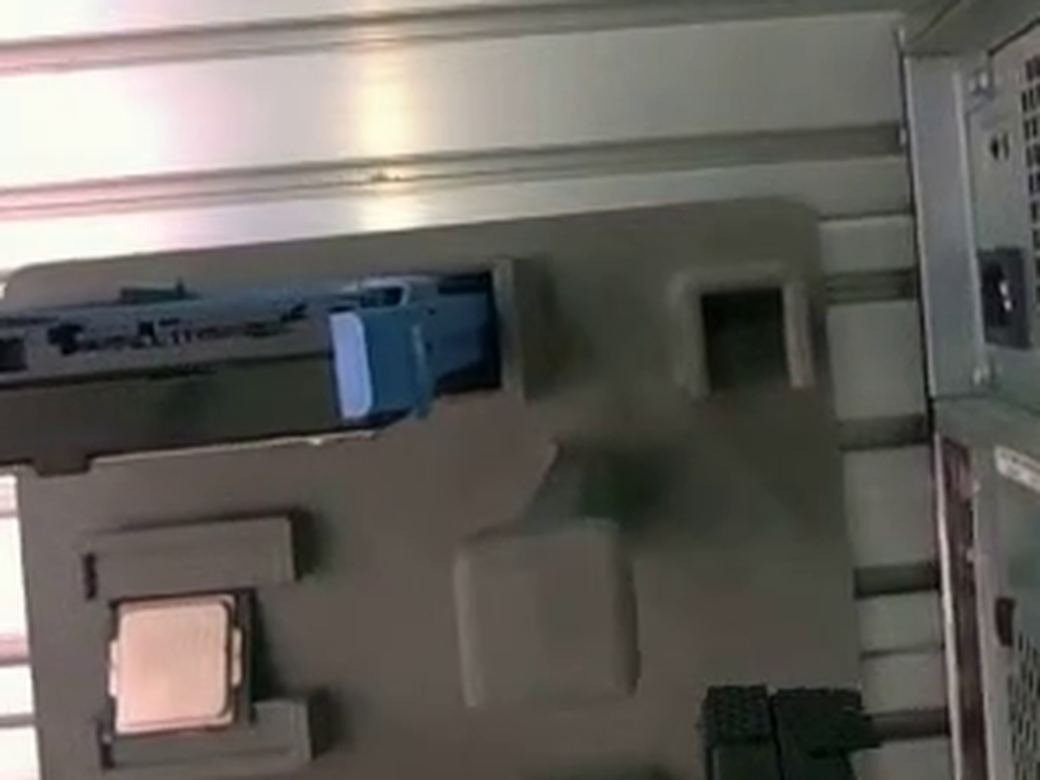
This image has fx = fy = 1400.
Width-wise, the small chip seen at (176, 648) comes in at 0.033 m.
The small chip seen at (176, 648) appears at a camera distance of 0.355 m.
